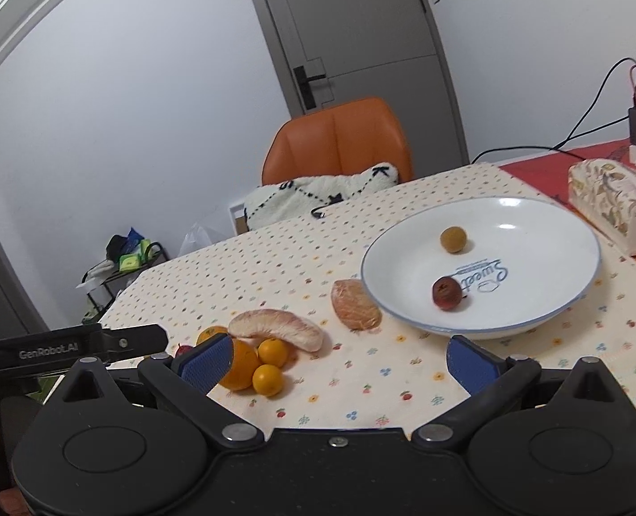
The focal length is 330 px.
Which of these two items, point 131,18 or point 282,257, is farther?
point 131,18

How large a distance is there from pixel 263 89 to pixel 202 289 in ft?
4.687

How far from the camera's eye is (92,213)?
1794 millimetres

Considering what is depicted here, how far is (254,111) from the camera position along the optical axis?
159.6 centimetres

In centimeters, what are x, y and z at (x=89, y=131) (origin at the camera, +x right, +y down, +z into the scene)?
(-140.1, -75.8, 157.2)

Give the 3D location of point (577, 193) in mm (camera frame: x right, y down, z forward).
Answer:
(293, -74, 291)

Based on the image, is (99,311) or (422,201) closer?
(422,201)

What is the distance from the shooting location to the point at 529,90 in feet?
2.922

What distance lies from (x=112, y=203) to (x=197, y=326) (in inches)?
73.23

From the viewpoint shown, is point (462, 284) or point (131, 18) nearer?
point (462, 284)

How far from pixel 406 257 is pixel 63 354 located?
28.9 cm

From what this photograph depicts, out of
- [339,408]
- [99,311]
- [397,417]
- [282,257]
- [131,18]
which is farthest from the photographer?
[99,311]

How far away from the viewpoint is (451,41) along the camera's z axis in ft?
4.231

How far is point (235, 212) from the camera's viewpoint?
1782mm

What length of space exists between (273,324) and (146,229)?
74.46 inches

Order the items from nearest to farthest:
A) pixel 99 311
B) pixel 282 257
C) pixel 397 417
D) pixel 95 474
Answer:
pixel 95 474, pixel 397 417, pixel 282 257, pixel 99 311

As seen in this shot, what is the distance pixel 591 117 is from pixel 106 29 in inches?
91.81

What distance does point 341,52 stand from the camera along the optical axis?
4.773 ft

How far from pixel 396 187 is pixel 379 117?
1.336 ft

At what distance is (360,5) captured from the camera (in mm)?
1335

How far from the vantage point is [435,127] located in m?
1.622

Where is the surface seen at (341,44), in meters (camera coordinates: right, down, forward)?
(0.103, -1.082, 1.435)

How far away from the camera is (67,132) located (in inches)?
61.29
